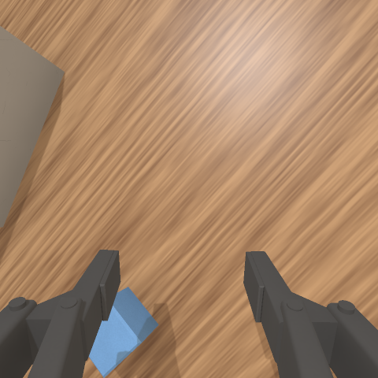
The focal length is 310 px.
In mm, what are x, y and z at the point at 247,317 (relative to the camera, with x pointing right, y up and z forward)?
(33, -73, 173)

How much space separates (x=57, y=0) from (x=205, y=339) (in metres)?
0.252

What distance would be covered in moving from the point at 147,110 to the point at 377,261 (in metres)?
0.158

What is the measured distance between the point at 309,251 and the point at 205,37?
14.3cm

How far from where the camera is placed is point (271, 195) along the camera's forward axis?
17.5 cm

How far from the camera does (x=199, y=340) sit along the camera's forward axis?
17.8 centimetres

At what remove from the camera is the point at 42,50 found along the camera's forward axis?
0.221 meters

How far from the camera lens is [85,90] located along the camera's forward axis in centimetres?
21.0

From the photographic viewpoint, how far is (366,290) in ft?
0.527

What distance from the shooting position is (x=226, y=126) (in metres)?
0.185

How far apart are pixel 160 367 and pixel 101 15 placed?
0.766 ft

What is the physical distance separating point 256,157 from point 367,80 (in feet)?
0.233

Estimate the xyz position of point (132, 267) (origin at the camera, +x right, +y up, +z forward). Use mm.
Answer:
(-36, -49, 192)

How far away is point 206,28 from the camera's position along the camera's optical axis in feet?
0.632

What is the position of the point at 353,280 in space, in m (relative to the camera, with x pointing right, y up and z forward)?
(0.086, -0.048, 0.162)

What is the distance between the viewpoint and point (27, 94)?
0.633ft

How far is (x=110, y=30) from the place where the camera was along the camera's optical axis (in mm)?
209
